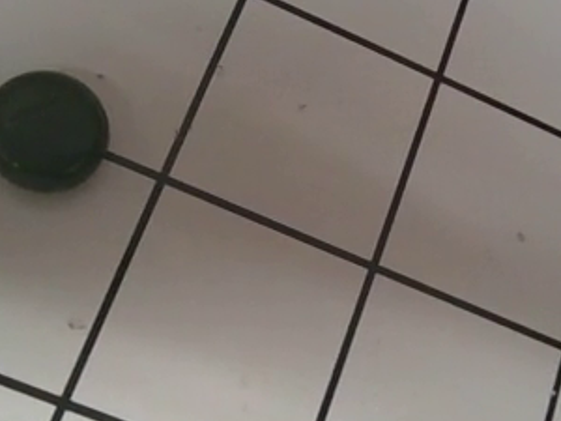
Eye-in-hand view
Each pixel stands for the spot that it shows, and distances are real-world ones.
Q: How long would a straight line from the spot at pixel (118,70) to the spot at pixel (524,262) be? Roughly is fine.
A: Just about 0.20 meters.
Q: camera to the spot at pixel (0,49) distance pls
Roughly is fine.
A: It's about 0.32 meters away.
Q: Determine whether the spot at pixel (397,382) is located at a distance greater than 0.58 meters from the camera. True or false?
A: false
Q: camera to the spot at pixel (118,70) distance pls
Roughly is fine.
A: 0.33 meters, roughly.
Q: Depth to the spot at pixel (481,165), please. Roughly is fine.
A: Looks like 0.35 meters.
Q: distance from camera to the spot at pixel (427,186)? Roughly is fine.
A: Estimated at 0.34 meters.
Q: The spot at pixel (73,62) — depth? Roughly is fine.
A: The depth is 0.32 meters.
